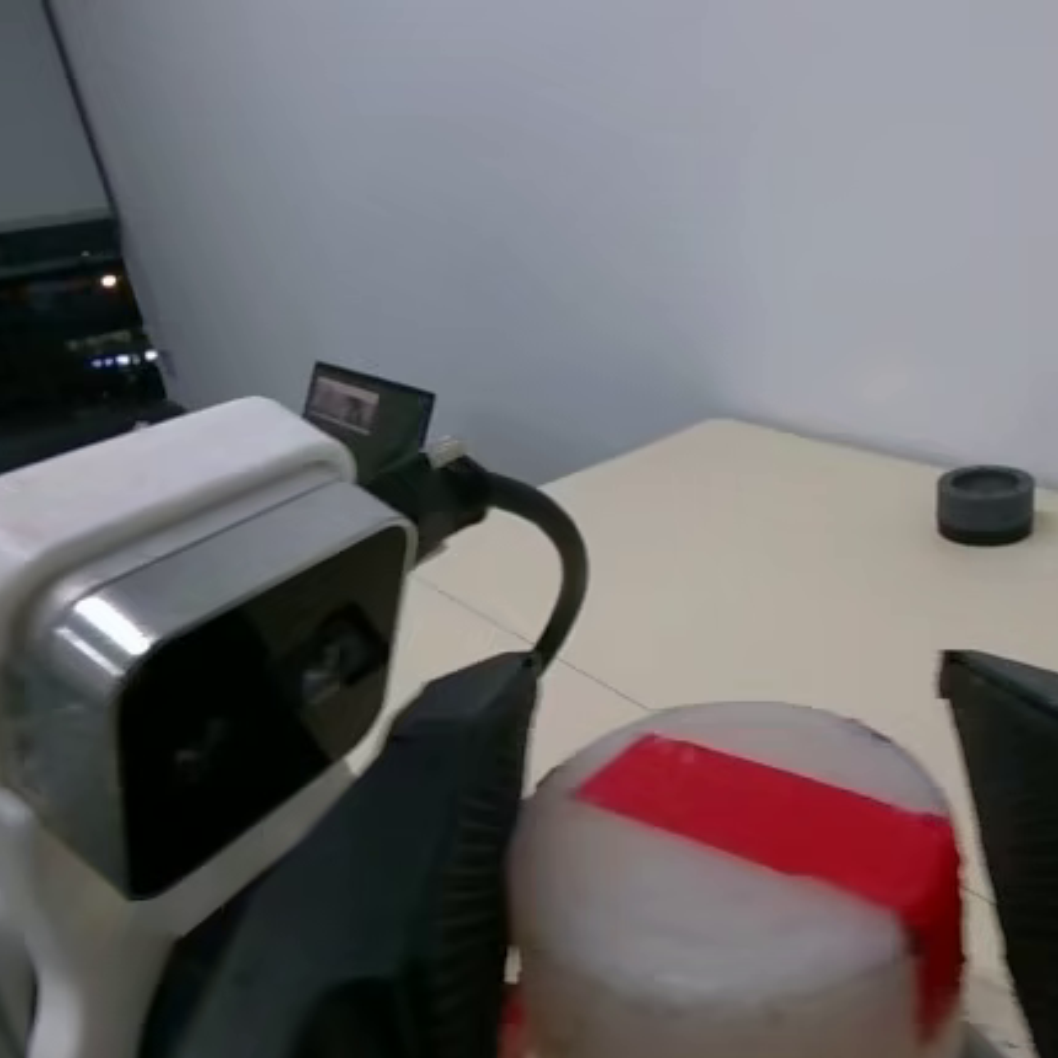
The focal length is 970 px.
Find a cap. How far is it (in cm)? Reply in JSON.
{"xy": [731, 933], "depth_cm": 7.5}
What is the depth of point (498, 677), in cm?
9.6
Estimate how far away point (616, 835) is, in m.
0.08
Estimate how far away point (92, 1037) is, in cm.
12.2
